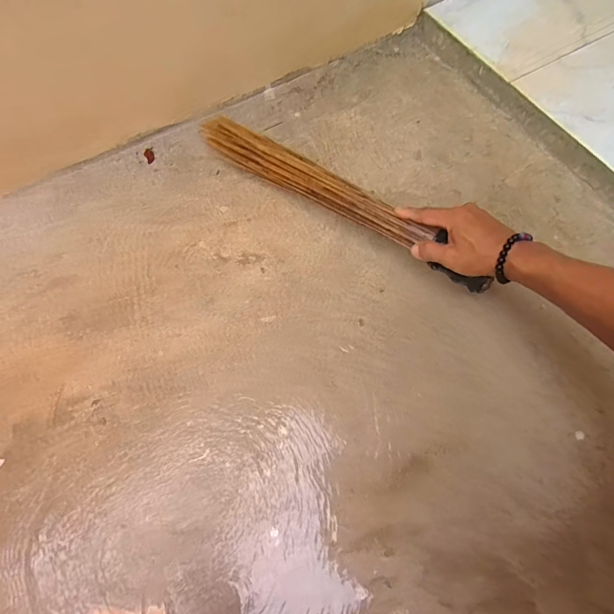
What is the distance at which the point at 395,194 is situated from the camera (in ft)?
1.997

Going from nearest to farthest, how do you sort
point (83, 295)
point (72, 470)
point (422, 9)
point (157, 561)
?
point (157, 561), point (72, 470), point (83, 295), point (422, 9)

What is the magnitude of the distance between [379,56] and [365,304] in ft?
1.638

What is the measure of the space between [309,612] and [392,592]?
90 millimetres

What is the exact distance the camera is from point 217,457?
46.3cm

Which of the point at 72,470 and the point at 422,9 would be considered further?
the point at 422,9

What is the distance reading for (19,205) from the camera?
0.602 meters

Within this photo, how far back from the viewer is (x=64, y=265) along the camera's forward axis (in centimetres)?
56.5

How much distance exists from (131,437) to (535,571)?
47.9 cm

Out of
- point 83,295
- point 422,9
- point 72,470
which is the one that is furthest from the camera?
point 422,9

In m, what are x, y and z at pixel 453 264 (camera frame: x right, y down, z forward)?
(0.169, -0.049, 0.442)

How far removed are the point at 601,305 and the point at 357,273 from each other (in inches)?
11.45

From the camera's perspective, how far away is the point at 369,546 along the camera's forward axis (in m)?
0.424

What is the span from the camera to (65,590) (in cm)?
41.2

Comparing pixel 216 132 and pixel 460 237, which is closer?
pixel 460 237

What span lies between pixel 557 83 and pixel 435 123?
0.630 feet

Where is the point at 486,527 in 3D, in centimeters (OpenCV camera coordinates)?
(20.0, 24.5, 42.6)

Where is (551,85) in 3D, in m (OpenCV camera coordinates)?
(0.390, -0.353, 0.610)

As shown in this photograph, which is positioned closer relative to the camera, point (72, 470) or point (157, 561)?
point (157, 561)

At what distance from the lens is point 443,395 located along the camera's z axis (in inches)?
19.15

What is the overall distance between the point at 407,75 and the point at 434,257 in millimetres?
445

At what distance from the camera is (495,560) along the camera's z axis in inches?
16.32

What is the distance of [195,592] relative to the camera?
407 mm
